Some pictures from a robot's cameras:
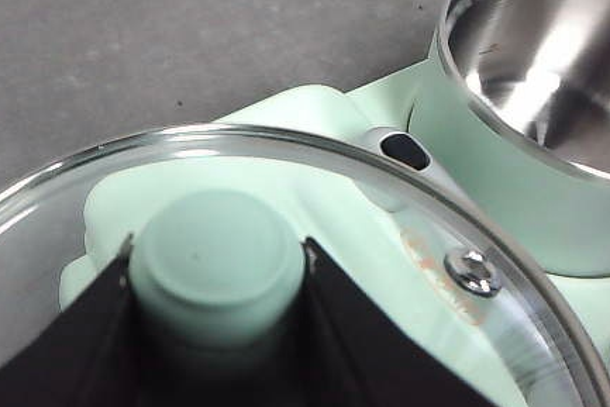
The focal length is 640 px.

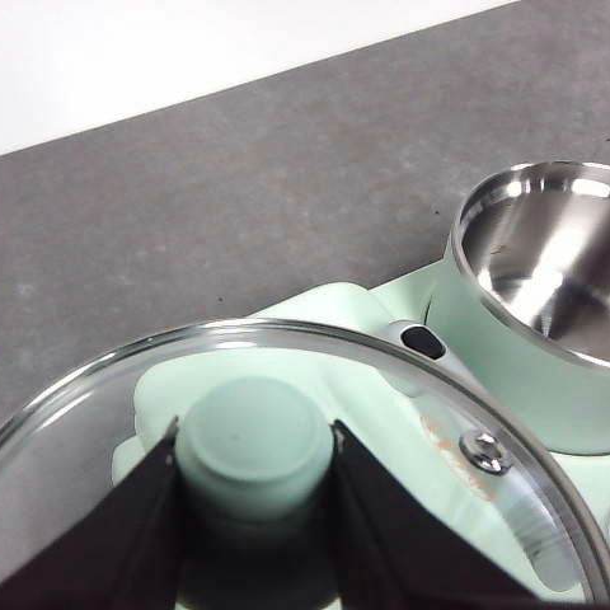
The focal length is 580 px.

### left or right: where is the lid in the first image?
right

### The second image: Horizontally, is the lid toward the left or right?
right

